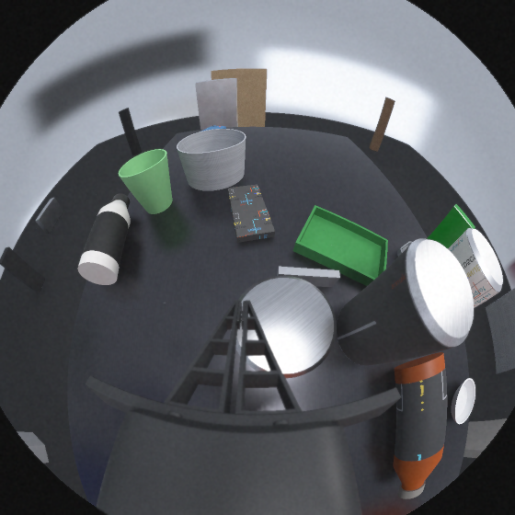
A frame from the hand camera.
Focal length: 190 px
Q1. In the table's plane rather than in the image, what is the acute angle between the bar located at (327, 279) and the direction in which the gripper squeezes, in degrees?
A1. 5°

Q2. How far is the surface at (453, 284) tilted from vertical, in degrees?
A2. 90°

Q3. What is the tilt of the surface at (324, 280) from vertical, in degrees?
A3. 2°

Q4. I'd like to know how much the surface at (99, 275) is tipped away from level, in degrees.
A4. 90°

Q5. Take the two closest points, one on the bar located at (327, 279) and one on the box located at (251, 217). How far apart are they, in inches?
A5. 2.0 in

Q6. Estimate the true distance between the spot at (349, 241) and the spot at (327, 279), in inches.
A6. 3.1 in

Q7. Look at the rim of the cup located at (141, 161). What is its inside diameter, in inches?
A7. 2.7 in

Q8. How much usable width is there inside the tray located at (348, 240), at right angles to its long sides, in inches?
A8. 2.7 in

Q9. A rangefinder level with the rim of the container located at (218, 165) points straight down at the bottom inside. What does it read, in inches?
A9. 2.6 in

